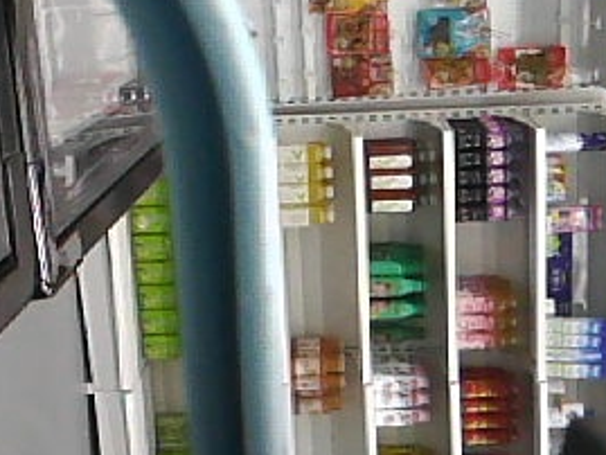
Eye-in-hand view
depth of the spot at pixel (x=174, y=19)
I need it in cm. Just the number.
9.0
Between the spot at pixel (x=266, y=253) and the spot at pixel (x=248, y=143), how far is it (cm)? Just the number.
1.0
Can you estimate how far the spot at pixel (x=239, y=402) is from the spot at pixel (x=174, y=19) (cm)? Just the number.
3.3
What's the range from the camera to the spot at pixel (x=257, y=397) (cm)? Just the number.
9.7
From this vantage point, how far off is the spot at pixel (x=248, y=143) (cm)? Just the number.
9.2
